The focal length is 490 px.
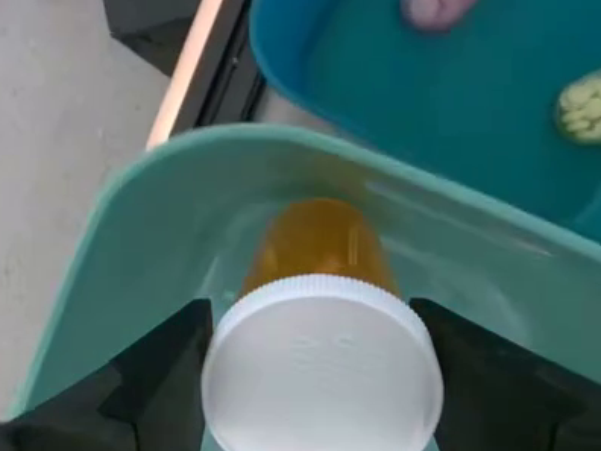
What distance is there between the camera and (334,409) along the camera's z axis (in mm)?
85

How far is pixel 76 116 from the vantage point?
3.289 feet

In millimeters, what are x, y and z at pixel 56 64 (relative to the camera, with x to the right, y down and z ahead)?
(-507, -334, 994)

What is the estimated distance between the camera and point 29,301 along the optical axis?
1.044 metres

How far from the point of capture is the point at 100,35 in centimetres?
98.5

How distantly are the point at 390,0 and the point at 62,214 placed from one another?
3.336ft

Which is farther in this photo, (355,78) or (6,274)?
(6,274)

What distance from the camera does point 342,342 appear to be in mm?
83

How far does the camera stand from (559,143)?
0.547ft

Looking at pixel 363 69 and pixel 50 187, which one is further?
pixel 50 187

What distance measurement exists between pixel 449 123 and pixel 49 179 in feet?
3.397

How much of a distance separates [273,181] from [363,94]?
0.058 metres

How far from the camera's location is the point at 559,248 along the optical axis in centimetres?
9.5

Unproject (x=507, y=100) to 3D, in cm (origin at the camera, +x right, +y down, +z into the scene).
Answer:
(6.8, -4.1, 16.7)

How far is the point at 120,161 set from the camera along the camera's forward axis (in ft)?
3.309

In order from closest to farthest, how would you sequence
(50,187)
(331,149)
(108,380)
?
(108,380)
(331,149)
(50,187)

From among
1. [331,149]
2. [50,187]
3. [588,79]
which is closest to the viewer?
[331,149]

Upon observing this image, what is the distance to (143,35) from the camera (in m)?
0.446

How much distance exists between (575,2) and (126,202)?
0.510 feet

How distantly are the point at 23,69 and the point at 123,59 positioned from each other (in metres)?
0.220

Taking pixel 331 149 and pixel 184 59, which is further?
pixel 184 59

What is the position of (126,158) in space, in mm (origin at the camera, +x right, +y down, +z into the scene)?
(-364, -139, 1007)

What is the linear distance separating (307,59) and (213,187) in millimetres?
61
